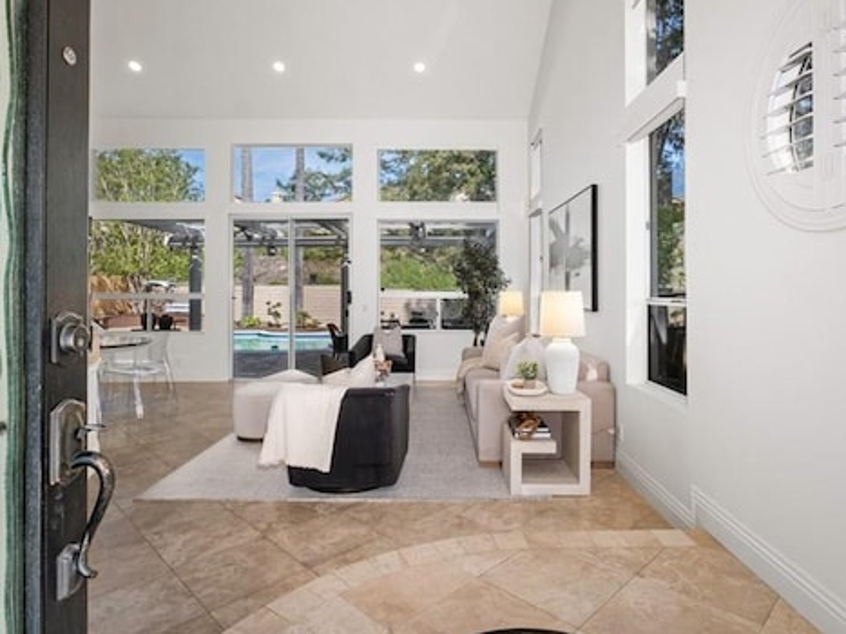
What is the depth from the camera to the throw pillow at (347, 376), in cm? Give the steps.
Opposite edges: (323, 384), (375, 361)
Real size across the line of sight: about 39.6 cm
Size in the image = sqrt((375 - 323)^2 + (384 - 361)^2) = 57 px
Focal length: about 530 px
Distance from the camera = focal length * real size / size in the image = 530 * 39.6 / 57 = 368.2 cm
